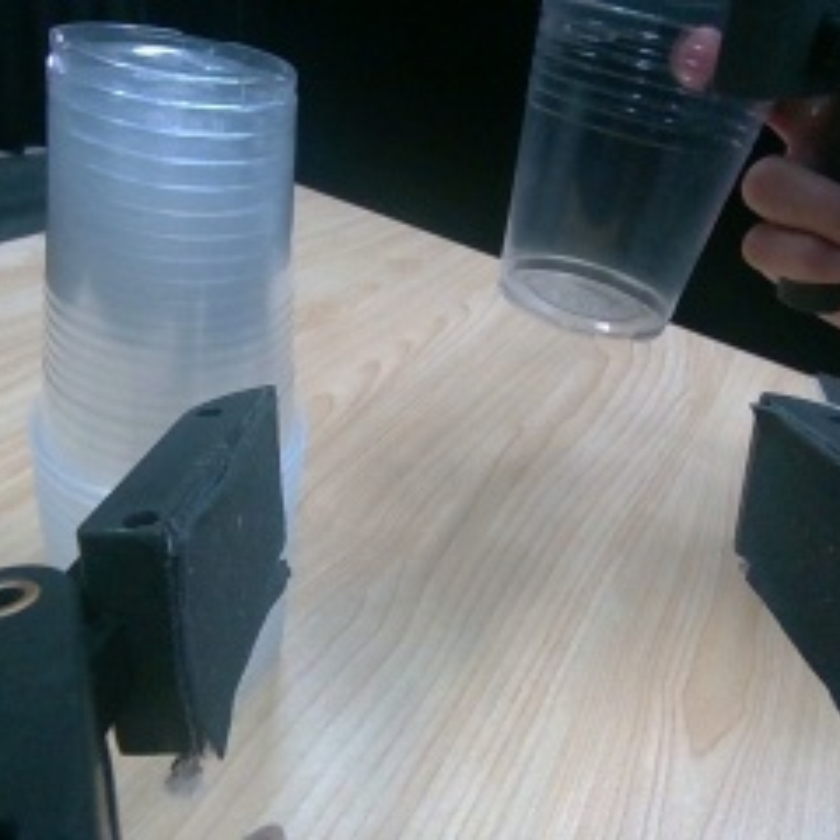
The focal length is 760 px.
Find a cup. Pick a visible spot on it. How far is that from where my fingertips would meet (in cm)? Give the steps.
Where the fingertips would meet: pixel (509, 471), depth ≈ 11.4 cm
Cup: pixel (631, 152), depth ≈ 17.8 cm
Ahead = object depth - fingertip depth = 17.8 - 11.4 = 6.4 cm
Right of the fingertips ≈ 3.4 cm
Down from the fingertips ≈ -7.1 cm
Total distance = sqrt(ahead^2 + right^2 + down^2) = sqrt(6.4^2 + 3.4^2 + (-7.1)^2) = 10.1 cm
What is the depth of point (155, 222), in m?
0.155
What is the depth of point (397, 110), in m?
1.202
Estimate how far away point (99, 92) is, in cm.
14.5
